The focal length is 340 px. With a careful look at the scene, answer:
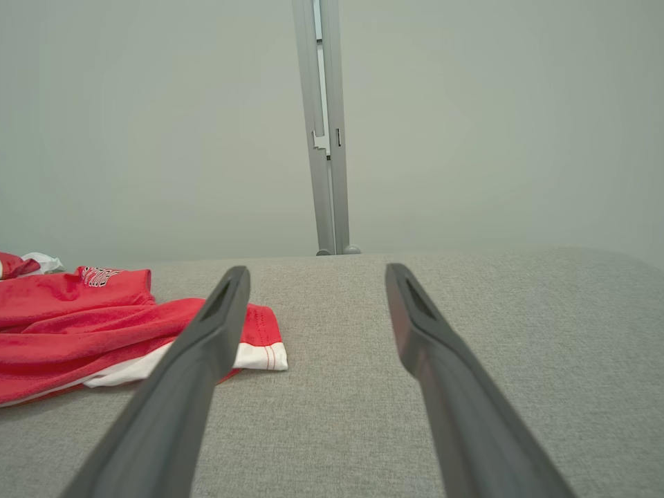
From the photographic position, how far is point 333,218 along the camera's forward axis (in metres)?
0.768

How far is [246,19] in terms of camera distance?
604mm

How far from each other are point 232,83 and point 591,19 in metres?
0.635

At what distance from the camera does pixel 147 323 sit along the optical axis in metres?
0.276

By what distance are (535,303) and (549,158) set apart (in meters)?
0.451

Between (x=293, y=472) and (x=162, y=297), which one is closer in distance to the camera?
(x=293, y=472)

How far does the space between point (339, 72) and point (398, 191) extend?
261 millimetres

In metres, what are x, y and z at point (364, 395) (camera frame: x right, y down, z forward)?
(0.024, 0.109, 0.256)

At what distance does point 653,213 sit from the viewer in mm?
706

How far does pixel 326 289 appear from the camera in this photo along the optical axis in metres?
0.393

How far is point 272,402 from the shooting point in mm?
253

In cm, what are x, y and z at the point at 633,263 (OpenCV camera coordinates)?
(37.3, 1.8, 44.0)

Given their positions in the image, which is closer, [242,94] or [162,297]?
[162,297]

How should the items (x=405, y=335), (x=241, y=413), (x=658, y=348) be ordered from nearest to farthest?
1. (x=405, y=335)
2. (x=241, y=413)
3. (x=658, y=348)

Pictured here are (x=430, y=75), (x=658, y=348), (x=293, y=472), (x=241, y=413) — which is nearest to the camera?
(x=293, y=472)

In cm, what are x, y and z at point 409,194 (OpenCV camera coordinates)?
(16.3, -11.5, 73.0)

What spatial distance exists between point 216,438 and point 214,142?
61.5 centimetres

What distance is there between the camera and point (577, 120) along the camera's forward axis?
64.7 cm

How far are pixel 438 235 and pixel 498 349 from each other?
0.492 metres

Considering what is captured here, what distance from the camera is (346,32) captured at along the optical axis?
613 mm

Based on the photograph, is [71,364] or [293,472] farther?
[71,364]

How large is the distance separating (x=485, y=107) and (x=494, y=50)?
0.095 metres

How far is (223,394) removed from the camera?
0.260 metres
